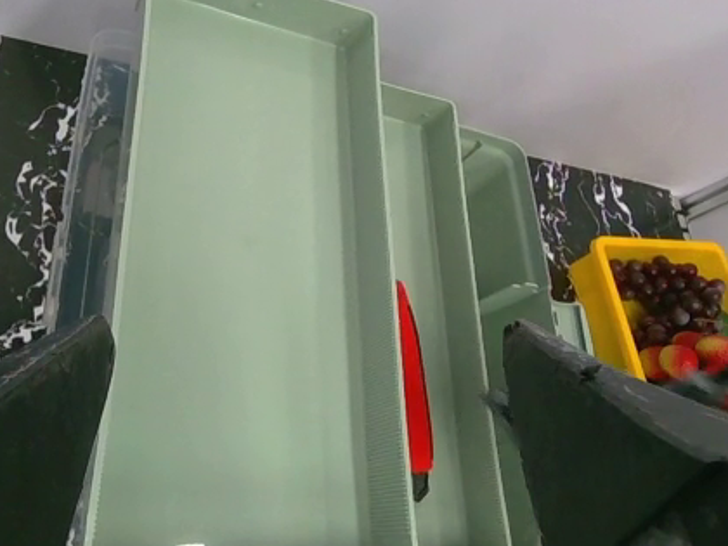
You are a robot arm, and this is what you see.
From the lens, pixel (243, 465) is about 37.0 cm away.
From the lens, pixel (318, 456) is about 39.4 cm away.
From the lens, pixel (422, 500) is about 49.6 cm away.
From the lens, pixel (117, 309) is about 32.5 cm away.
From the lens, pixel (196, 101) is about 43.3 cm away.
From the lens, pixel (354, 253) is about 45.4 cm away.
